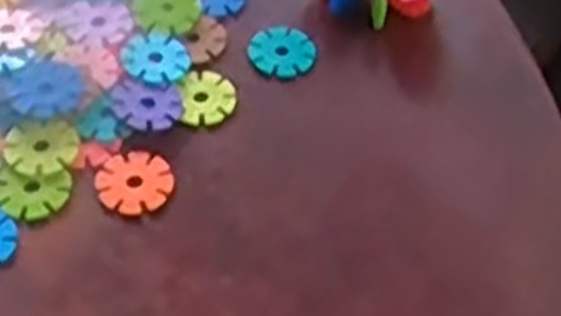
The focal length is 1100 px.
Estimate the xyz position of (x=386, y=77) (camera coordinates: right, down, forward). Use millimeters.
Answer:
(49, -37, 508)

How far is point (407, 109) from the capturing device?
490 millimetres

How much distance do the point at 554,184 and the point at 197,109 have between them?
16.0 cm

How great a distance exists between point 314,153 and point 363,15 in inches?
3.35

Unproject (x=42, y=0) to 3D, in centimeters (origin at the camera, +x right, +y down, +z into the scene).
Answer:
(-11.2, -7.4, 52.2)

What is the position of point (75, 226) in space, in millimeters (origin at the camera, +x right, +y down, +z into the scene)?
(-83, 28, 455)

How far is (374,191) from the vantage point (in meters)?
0.468

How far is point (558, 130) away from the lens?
48.6 cm

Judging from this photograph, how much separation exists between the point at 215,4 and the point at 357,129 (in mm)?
101

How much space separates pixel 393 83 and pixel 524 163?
0.072 m

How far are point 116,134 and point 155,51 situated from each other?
0.158ft

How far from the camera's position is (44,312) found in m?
0.436

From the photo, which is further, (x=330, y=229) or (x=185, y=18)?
(x=185, y=18)

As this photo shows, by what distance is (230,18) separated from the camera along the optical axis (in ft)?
1.740

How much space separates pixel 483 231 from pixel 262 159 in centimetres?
10.0

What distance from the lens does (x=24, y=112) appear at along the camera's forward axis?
1.561 feet

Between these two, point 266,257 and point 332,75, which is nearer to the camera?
point 266,257

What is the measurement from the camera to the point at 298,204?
1.528 feet

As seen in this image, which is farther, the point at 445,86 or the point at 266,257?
the point at 445,86

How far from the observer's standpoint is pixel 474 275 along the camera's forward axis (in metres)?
0.453

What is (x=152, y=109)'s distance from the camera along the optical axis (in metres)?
0.486
